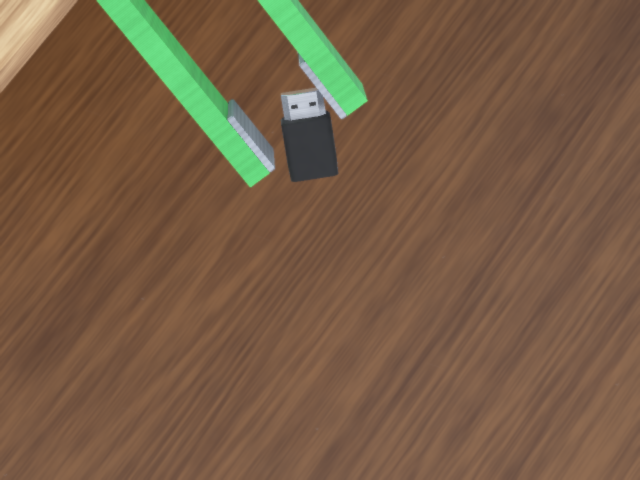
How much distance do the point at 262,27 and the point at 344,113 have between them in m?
1.047

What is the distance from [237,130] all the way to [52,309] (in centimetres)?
99.2

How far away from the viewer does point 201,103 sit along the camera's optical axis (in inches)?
18.61

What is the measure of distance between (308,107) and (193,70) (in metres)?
0.040

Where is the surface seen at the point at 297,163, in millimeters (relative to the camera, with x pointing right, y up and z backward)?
(-8, 26, -488)

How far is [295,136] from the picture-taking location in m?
0.485

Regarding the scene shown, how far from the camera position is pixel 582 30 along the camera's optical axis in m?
1.528

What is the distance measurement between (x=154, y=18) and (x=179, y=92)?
2.7cm

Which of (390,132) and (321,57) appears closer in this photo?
(321,57)

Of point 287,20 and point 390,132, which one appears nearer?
point 287,20

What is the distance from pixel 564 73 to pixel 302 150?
1073mm

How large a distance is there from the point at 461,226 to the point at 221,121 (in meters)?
1.018

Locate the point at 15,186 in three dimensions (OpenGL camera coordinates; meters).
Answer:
(-0.306, 0.054, -1.456)

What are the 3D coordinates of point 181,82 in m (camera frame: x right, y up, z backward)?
(-0.045, 0.051, -0.470)

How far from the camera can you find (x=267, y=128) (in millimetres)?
1484

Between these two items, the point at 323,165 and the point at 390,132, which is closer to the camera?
the point at 323,165

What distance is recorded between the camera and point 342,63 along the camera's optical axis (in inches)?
18.92

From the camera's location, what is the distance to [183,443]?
4.645 feet

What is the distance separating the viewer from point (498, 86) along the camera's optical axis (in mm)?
1509

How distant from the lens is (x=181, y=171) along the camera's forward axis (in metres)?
1.470

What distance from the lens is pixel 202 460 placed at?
1.414 meters
